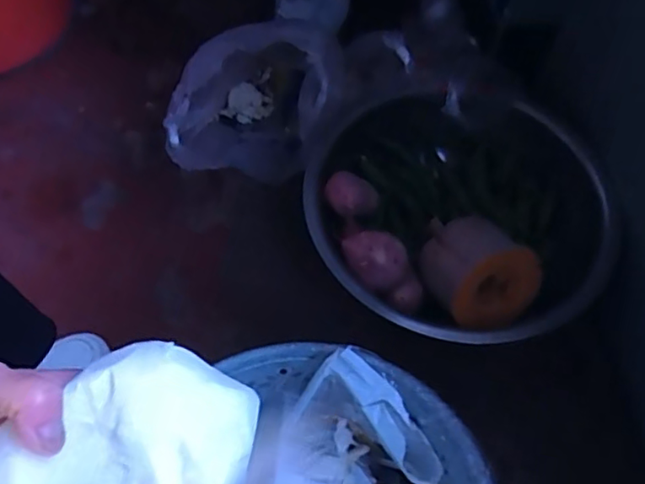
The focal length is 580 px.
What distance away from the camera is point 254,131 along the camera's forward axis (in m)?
0.844

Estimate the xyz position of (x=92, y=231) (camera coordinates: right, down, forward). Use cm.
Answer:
(-31.1, -1.4, 78.8)

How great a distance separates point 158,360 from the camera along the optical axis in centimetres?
29.5

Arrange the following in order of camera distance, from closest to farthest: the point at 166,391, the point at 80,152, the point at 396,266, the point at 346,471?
the point at 166,391
the point at 346,471
the point at 396,266
the point at 80,152

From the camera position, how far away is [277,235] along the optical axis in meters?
0.770

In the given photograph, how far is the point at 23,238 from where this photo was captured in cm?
77.8

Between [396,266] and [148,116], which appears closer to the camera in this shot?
[396,266]

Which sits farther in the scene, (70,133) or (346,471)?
(70,133)

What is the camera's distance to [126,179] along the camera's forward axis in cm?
81.2

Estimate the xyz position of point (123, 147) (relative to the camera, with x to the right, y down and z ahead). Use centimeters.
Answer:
(-29.4, -14.0, 86.1)

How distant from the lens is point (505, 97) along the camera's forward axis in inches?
29.65

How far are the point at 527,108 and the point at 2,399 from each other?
680mm

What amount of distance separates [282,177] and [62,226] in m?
0.304

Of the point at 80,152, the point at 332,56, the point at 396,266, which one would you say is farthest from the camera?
the point at 80,152

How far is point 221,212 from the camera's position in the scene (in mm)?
791

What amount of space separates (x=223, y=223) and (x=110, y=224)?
0.154 m

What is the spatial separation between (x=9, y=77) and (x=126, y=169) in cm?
29.7

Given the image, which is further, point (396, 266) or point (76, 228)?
point (76, 228)

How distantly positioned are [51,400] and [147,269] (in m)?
0.541

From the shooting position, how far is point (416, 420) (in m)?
0.420

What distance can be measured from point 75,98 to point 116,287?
1.062 ft

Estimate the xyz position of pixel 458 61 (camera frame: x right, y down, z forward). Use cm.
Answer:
(18.0, -23.9, 77.3)

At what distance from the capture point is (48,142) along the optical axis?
856 mm
